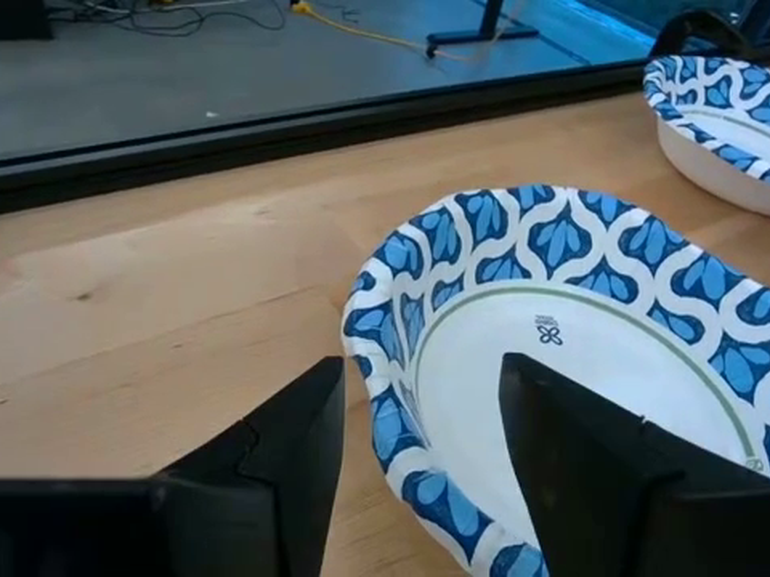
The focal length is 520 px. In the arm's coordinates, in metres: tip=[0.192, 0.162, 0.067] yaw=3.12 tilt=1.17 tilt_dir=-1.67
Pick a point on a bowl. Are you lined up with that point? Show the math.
Bowl: pixel (541, 271)
Going straight down, the gripper lands at: (392, 439)
Offset right in the picture ≈ 0.082 m
Offset up in the picture ≈ 0.117 m
Picture right, in the arm's axes = (cos(yaw), sin(yaw)) = (cos(3.12), sin(3.12)) = (-1.000, 0.022)
Picture up, in the arm's axes = (-sin(yaw), cos(yaw)) = (-0.022, -1.000)
Move = offset right × picture right + offset up × picture up = 0.082 × (-1.000, 0.022) + 0.117 × (-0.022, -1.000) = (-0.085, -0.115) m
New position = tip + move = (0.192, 0.162) + (-0.085, -0.115) = (0.107, 0.047) m
Distance to move = √((-0.085)² + (-0.115)²) = 0.143 m
Lined up (within 0.02 m)? 0.143 ≥ 0.02, so no
